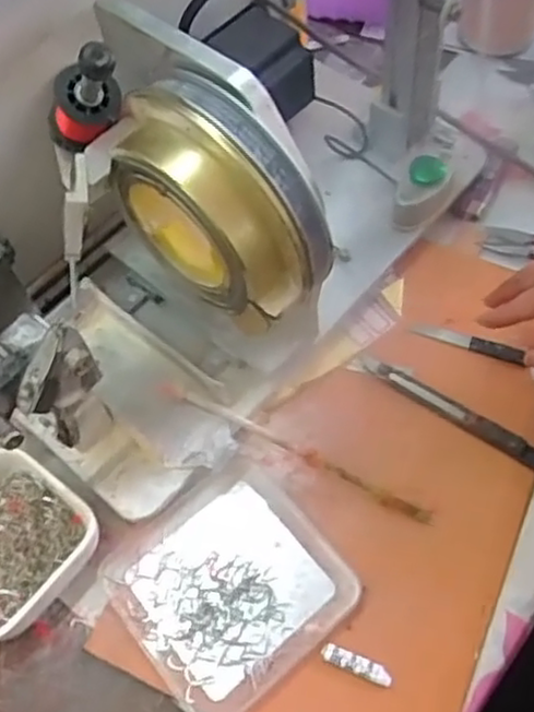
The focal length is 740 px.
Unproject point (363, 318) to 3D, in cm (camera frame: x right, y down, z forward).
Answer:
(6.3, -2.5, 48.1)

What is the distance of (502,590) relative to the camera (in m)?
0.40

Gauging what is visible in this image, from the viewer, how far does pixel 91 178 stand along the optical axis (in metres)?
0.33

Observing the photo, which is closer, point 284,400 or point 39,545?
point 39,545

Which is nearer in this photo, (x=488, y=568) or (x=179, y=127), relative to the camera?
(x=179, y=127)

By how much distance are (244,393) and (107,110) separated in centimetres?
18.9

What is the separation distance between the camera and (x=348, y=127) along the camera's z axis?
1.748 feet

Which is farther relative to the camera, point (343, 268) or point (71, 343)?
point (343, 268)

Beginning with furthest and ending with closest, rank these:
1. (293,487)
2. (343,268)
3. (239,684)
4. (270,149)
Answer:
(343,268)
(293,487)
(239,684)
(270,149)

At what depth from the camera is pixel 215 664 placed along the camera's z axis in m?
0.39

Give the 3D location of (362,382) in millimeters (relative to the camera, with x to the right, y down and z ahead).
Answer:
(60, 16, 463)

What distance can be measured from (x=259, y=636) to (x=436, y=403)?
168 mm

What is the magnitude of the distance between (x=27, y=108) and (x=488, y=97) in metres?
0.35

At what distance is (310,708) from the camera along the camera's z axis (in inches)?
14.78

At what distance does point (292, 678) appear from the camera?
382mm

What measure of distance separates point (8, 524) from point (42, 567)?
3.1cm

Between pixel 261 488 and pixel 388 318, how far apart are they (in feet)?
0.46

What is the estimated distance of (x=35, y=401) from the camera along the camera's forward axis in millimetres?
334

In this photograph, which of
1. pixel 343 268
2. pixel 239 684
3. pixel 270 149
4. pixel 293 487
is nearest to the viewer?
pixel 270 149

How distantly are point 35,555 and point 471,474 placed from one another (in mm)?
246

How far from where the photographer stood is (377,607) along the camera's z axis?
1.299ft

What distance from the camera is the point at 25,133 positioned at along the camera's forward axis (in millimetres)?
428

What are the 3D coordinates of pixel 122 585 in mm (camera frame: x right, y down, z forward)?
(-77, 124, 411)
